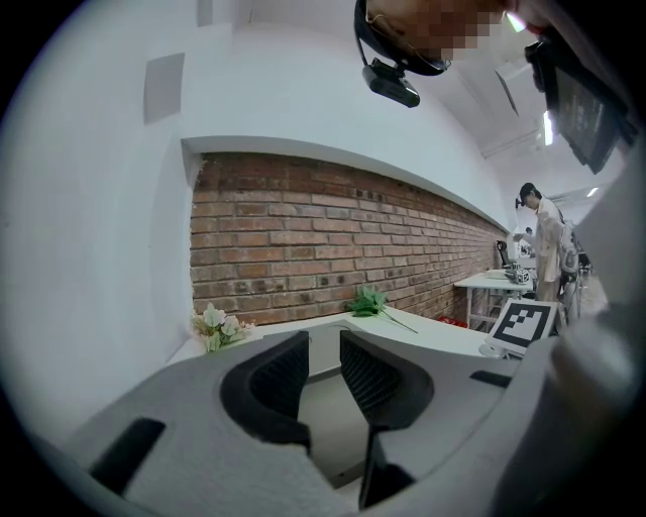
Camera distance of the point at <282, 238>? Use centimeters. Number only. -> 57.2
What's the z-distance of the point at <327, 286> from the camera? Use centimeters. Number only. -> 62.5
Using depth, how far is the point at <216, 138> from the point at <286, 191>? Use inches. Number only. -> 12.9
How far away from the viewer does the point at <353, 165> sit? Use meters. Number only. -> 0.637
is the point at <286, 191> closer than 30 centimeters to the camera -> no
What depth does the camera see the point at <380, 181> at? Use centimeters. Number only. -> 77.7
